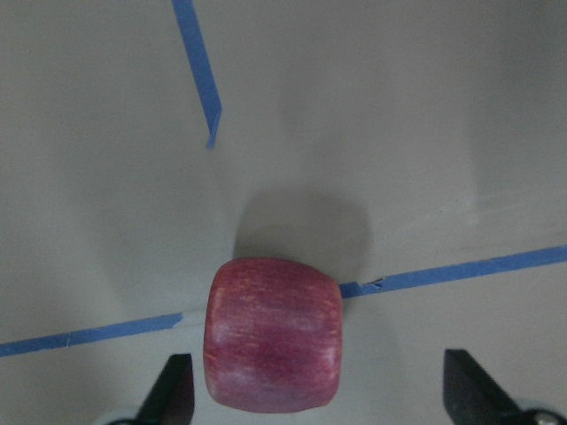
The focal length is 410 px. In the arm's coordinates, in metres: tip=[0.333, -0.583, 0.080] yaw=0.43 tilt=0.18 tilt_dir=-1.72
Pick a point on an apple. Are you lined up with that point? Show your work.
Apple: pixel (272, 349)
Where the gripper would land: (317, 322)
Error right in the picture ≈ -0.021 m
Error up in the picture ≈ -0.011 m
Picture right, in the arm's axes = (cos(yaw), sin(yaw)) = (cos(0.43), sin(0.43)) = (0.909, 0.417)
Picture up, in the arm's axes = (-sin(yaw), cos(yaw)) = (-0.417, 0.909)
Move = error right × picture right + error up × picture up = -0.021 × (0.909, 0.417) + (-0.011) × (-0.417, 0.909) = (-0.015, -0.019) m
Goal = tip + move = (0.333, -0.583) + (-0.015, -0.019) = (0.318, -0.602) m
Length of the move = √((-0.015)² + (-0.019)²) = 0.024 m
Lined up (within 0.02 m)? 0.024 ≥ 0.02, so no
